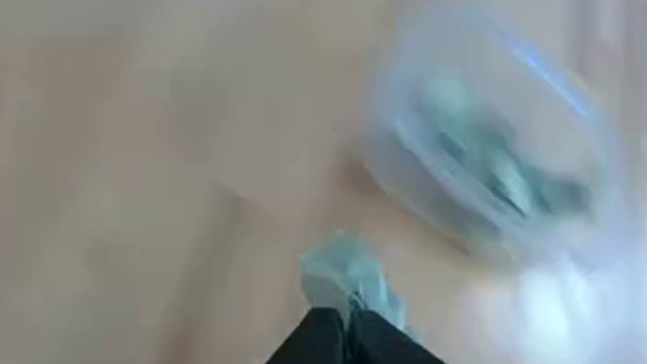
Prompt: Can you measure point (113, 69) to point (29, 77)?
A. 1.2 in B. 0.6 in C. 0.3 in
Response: A

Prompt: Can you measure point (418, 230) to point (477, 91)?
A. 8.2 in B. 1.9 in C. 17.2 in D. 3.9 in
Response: D

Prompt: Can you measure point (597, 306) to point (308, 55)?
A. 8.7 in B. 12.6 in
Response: A

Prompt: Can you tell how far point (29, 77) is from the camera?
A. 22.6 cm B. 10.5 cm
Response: A

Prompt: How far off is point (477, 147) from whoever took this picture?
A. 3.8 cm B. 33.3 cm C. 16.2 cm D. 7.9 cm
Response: B

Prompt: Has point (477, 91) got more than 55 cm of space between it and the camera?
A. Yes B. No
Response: B

